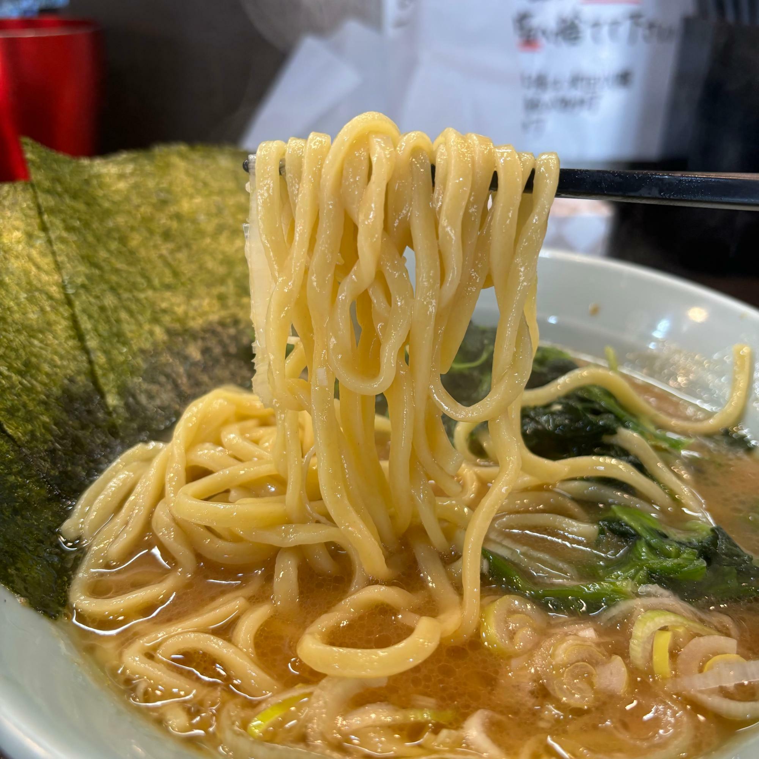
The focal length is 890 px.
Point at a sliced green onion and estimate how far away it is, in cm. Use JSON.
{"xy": [652, 627], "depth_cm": 18.4}
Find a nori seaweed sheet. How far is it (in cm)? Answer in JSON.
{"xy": [152, 273], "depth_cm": 27.2}
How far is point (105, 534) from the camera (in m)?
0.206
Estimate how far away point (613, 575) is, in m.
0.198
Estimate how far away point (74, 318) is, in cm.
23.6
